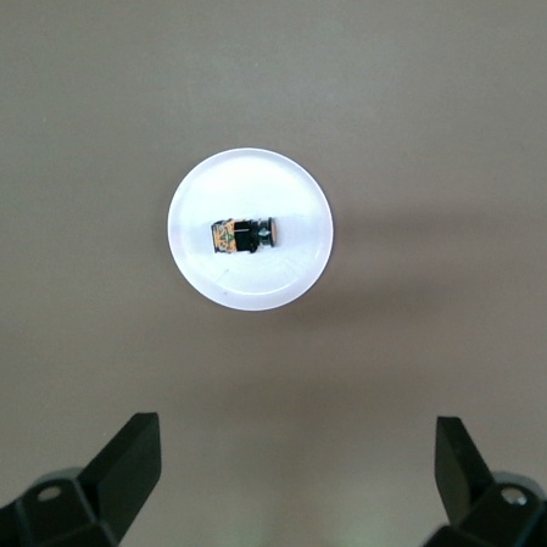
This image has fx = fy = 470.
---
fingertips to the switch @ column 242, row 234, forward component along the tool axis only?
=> Roughly 36.4cm.
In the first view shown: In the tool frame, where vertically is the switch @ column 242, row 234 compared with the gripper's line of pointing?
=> 4.2cm up.
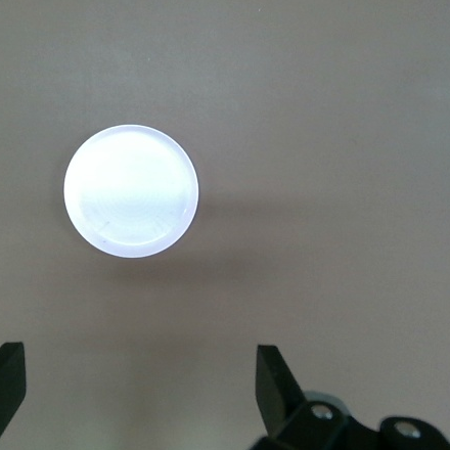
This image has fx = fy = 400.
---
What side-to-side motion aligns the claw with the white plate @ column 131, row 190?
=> 4.0cm left.
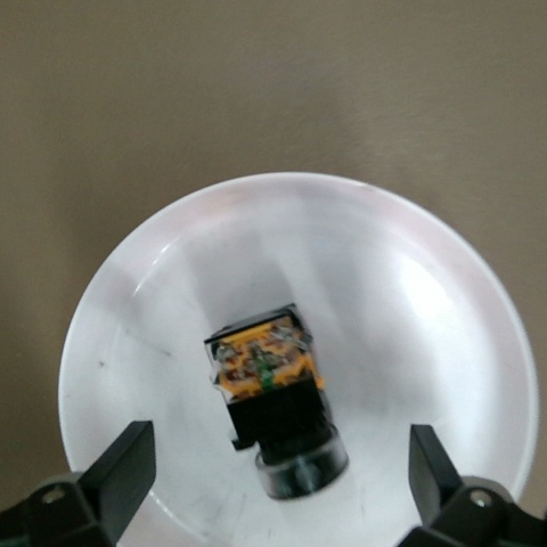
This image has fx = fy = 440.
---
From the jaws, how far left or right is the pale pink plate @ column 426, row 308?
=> 5.5cm right.
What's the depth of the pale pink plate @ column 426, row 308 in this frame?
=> Roughly 17.4cm.
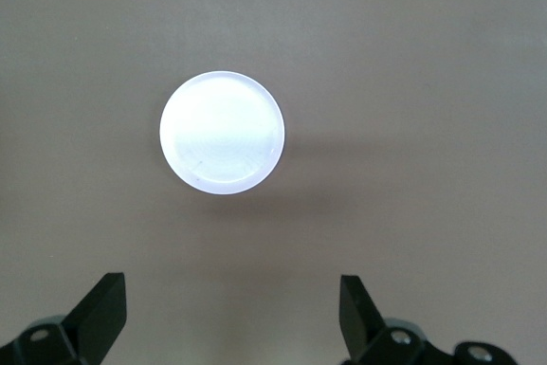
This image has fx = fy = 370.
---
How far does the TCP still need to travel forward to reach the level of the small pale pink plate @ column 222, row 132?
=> Roughly 40.3cm.
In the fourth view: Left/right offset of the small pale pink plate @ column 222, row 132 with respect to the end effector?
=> 4.3cm left.
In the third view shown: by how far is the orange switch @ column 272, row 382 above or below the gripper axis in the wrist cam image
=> 2.2cm up.
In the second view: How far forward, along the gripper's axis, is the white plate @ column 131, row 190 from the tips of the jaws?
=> Roughly 40.3cm.
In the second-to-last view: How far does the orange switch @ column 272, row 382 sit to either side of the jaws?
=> 0.4cm left.
